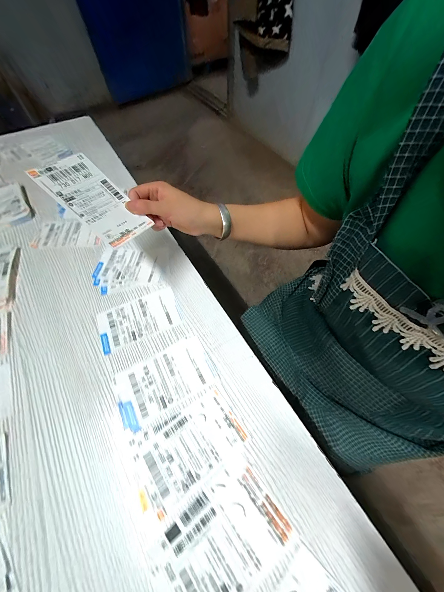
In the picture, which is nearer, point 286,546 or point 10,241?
point 286,546

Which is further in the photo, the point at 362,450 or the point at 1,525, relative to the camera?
the point at 362,450

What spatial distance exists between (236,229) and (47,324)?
342 mm

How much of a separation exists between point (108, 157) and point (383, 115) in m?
0.70

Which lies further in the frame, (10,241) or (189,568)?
(10,241)

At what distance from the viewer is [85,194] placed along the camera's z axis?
11.03 inches

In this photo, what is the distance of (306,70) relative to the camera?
123.1 cm

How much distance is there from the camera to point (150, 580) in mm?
219

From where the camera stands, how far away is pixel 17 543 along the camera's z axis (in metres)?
0.23

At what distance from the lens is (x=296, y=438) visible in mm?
280

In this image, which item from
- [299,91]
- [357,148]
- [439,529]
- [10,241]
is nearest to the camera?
[357,148]

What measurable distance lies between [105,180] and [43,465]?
0.36 meters

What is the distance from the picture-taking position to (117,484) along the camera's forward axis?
256 mm

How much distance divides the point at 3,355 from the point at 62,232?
0.25 meters

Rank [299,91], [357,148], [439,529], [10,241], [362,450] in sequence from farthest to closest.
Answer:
[299,91], [439,529], [10,241], [362,450], [357,148]

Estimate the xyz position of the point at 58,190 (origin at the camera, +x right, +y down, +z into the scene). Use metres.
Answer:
(-0.196, -0.127, 0.264)

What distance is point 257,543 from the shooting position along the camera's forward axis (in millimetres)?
232

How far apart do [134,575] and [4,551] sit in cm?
13.8

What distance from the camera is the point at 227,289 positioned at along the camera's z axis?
1.17 meters

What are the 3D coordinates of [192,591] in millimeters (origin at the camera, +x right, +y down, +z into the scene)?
(-29, 290, 216)

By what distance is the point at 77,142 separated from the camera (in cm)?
62.6

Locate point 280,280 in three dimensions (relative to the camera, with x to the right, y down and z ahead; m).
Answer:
(0.328, -0.089, 1.238)

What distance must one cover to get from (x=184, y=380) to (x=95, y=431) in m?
0.13
